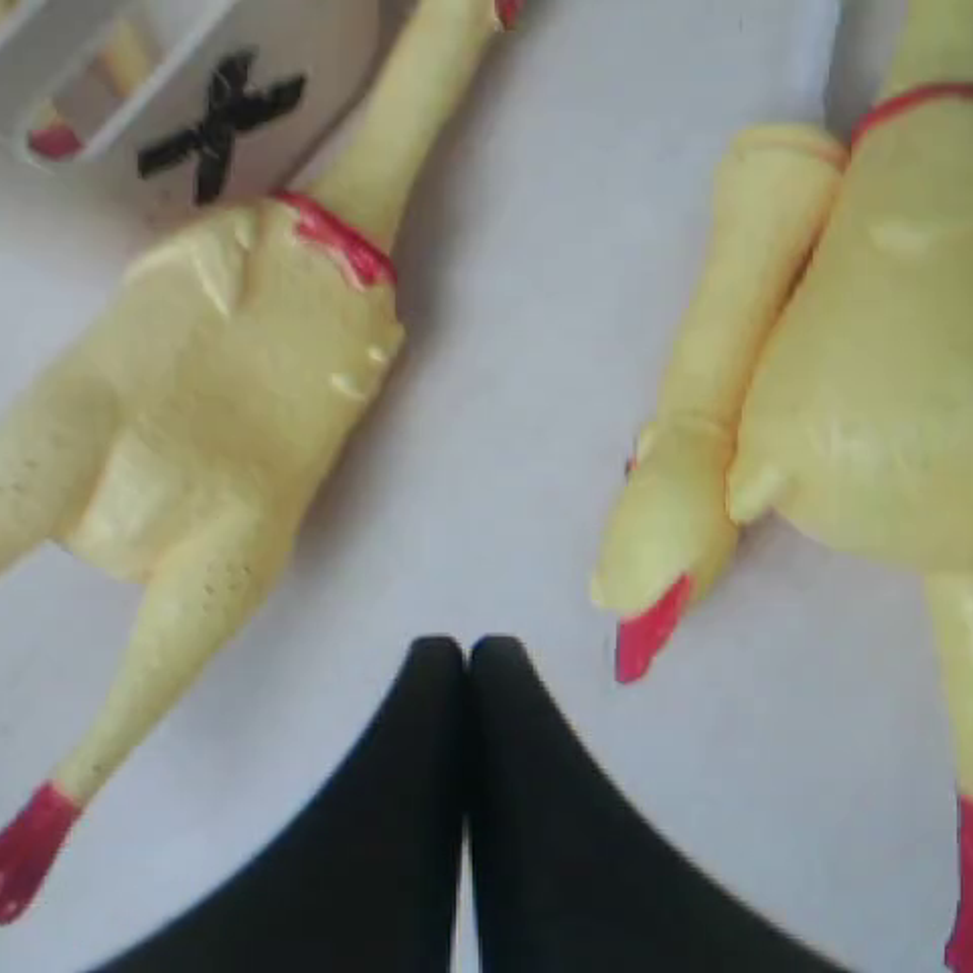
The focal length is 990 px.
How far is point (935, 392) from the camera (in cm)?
21.8
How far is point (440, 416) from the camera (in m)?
0.33
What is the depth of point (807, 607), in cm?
30.0
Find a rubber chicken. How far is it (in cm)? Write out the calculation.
Location: (171, 451)
Opposite edges: (71, 348), (303, 515)
Size in the image = sqrt((303 - 71)^2 + (515 - 348)^2) = 286 px
True size ≈ 8.2 cm
Depth = focal length * true size / size in the image = 990 * 8.2 / 286 = 28.4 cm
